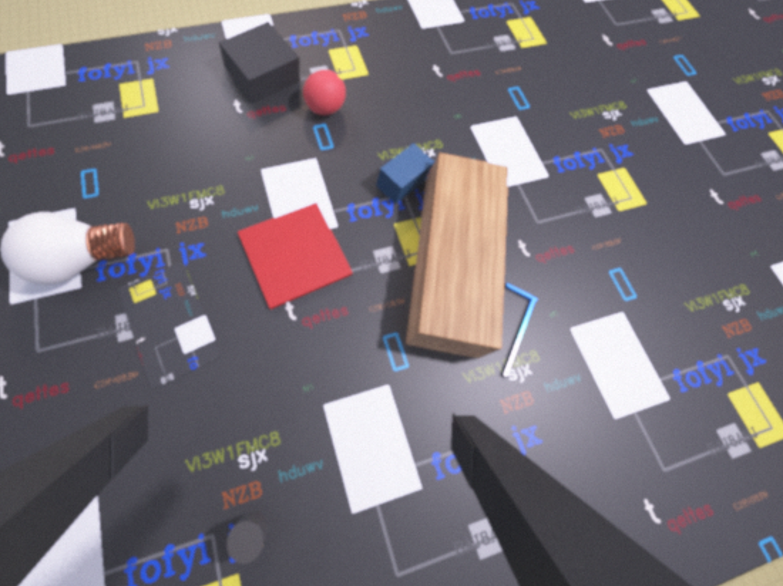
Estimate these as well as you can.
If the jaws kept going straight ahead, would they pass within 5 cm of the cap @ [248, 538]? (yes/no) no
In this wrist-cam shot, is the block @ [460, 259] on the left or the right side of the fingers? right
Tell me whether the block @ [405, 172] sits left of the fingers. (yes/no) no
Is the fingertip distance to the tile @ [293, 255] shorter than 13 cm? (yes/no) no
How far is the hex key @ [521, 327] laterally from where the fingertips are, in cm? right 15.9 cm
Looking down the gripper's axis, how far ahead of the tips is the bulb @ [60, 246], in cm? 17.9 cm
